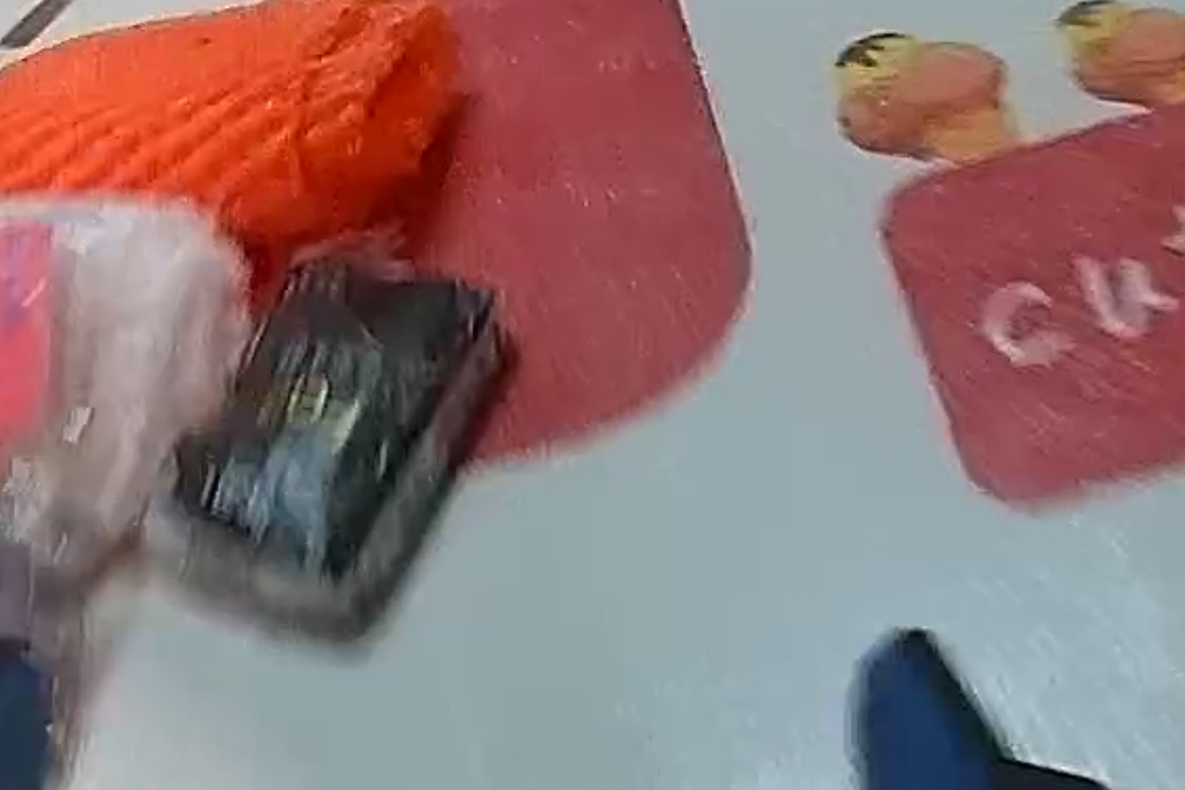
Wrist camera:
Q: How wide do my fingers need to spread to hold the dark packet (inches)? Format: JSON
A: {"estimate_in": 1.8}
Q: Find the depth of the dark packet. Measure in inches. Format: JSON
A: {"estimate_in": 8.6}
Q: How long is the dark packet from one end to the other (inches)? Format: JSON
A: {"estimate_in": 2.7}
